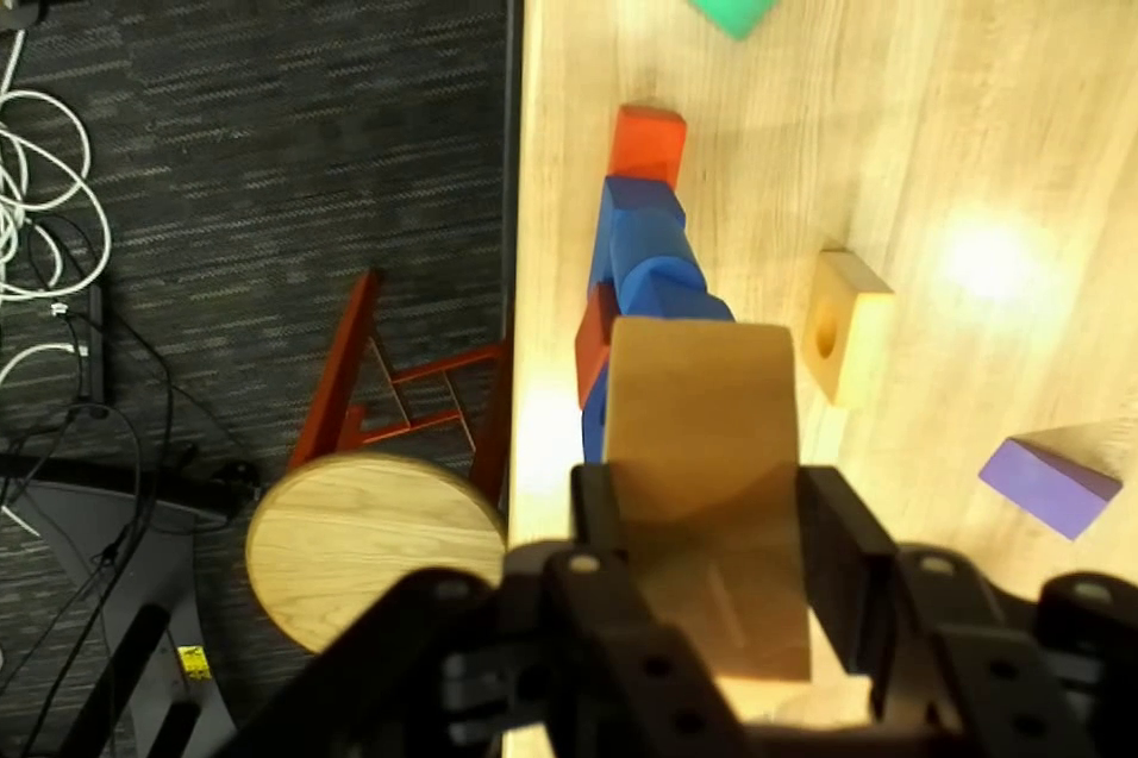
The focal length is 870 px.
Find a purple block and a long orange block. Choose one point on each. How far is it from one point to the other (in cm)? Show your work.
Purple block: pixel (1057, 489), depth ≈ 61.3 cm
Long orange block: pixel (650, 129), depth ≈ 48.5 cm
Offset across the image ≈ 36.6 cm
Depth offset = 61.3 − 48.5 = 12.8 cm
Straight-line distance = √(offset across the image² + depth offset²) = √(36.6² + 12.8²) = 38.8 cm
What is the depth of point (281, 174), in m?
1.466
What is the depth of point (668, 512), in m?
0.167
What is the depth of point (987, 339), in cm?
59.2
